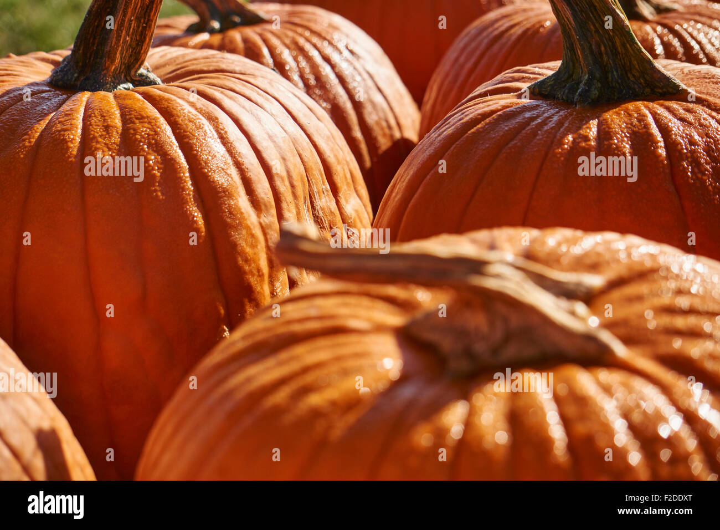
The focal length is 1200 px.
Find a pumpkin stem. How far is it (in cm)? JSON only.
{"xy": [477, 301], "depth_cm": 53.7}
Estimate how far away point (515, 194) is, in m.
0.71
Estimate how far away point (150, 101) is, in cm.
74.6
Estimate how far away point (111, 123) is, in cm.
71.7
